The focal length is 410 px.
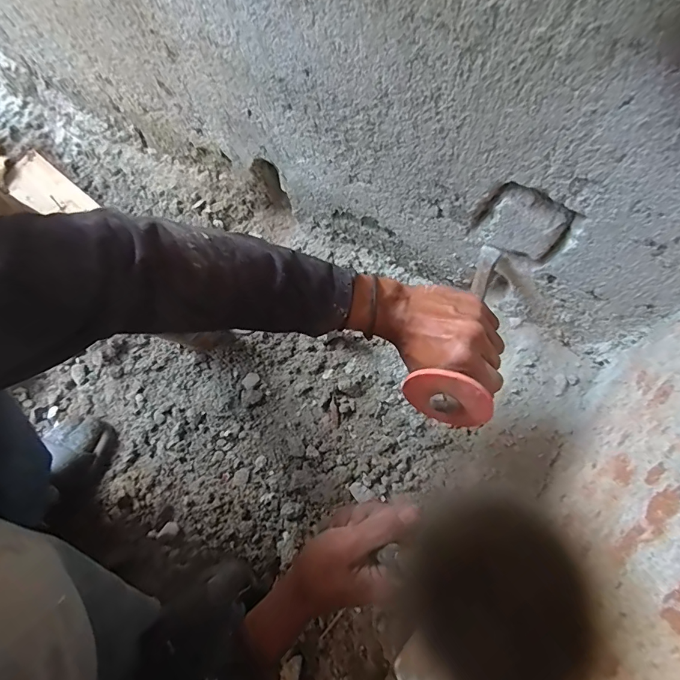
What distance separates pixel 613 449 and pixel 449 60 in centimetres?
35.7

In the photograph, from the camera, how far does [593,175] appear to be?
0.335 metres

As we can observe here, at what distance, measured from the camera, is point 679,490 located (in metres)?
0.261

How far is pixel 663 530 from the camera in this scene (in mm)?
254

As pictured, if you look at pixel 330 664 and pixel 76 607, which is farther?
pixel 330 664

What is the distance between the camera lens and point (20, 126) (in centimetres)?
78.8

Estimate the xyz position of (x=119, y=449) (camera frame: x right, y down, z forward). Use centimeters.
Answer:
(-31.4, 15.6, 57.9)

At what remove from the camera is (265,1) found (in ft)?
1.212

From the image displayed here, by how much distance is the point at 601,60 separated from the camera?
27.1 centimetres

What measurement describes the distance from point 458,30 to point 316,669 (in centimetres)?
64.3

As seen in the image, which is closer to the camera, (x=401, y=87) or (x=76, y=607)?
(x=76, y=607)

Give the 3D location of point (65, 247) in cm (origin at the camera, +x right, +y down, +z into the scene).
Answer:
(-14.8, -5.0, 22.0)

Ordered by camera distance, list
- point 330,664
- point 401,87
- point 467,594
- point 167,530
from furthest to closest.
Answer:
point 167,530, point 330,664, point 467,594, point 401,87

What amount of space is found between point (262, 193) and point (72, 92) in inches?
15.04

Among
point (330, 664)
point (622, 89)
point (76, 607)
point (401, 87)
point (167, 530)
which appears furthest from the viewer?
point (167, 530)

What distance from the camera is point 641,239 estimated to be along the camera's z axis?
35.6cm

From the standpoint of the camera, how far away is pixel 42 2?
21.46 inches

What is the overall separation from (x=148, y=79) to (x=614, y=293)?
0.639 metres

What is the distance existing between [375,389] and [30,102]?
0.835 meters

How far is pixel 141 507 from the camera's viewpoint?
54.7cm

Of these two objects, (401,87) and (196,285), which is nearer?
(196,285)

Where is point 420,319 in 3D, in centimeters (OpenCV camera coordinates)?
(7.3, -1.8, 36.9)

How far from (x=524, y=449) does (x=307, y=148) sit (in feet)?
1.454
